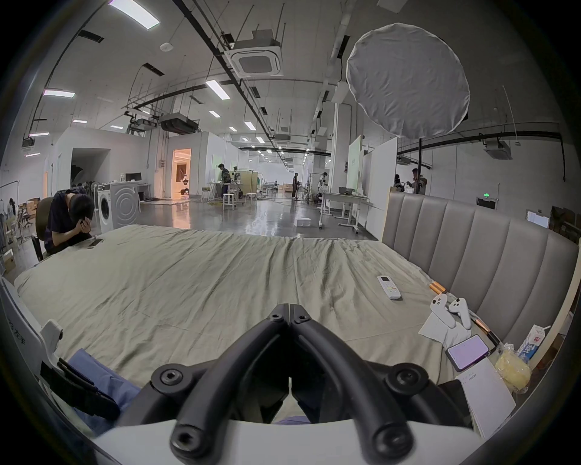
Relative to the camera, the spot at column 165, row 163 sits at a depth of 5.98 meters.
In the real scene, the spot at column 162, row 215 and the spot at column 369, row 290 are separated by 4.81 meters, point to point.
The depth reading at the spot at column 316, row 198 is 6.89 meters.
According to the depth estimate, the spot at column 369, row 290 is 0.52 meters from the camera.
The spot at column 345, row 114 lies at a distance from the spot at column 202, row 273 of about 6.67 meters.
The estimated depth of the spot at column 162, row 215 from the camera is 3.65 meters.
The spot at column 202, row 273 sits 0.54 meters from the camera.
